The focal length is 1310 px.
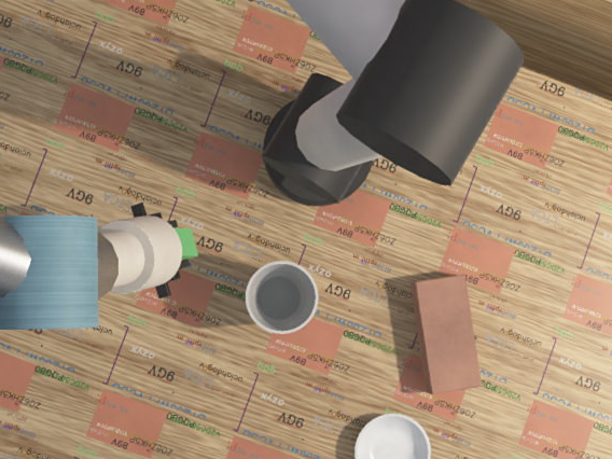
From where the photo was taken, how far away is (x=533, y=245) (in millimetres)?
1537

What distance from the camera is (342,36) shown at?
0.959 metres

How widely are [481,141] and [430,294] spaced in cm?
19.8

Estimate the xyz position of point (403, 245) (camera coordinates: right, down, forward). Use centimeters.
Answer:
(11.4, 1.8, 152.7)

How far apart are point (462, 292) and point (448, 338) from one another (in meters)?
0.055

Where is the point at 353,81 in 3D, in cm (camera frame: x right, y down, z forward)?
(3.9, -12.2, 107.6)

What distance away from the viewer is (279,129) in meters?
1.389

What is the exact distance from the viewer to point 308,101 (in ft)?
4.498

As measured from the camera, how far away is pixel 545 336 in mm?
1531

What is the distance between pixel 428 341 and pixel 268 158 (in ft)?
0.941

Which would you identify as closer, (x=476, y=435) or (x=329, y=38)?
(x=329, y=38)

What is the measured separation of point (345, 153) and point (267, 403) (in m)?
0.434

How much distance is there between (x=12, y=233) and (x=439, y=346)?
0.570m

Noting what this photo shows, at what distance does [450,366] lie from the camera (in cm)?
148.1

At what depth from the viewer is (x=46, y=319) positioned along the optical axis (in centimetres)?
108.7

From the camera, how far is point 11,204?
4.933 feet

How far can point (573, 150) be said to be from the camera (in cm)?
154.7

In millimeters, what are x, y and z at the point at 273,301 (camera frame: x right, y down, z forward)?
(-38, 83, 1510)

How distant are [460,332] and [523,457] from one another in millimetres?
172
